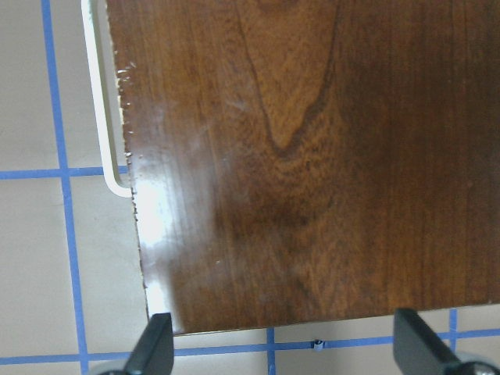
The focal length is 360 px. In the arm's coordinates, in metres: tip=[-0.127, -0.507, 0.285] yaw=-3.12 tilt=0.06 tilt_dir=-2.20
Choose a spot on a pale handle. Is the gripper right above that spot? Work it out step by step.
Pale handle: at (97, 101)
Going straight down, the gripper lands at: (267, 267)
Gap right in the picture: about -0.124 m
Gap up in the picture: about 0.119 m
Picture right, in the arm's axes = (cos(yaw), sin(yaw)) = (cos(-3.12), sin(-3.12)) = (-1.000, -0.022)
Picture up, in the arm's axes = (-sin(yaw), cos(yaw)) = (0.022, -1.000)
Move = gap right * picture right + gap up * picture up = -0.124 * (-1.000, -0.022) + 0.119 * (0.022, -1.000) = (0.127, -0.116) m
New position = tip + move = (-0.127, -0.507) + (0.127, -0.116) = (0.000, -0.623) m
Distance to move = sqrt(0.127^2 + (-0.116)^2) = 0.172 m
Lined up (within 0.02 m)? 0.172 >= 0.02, so no
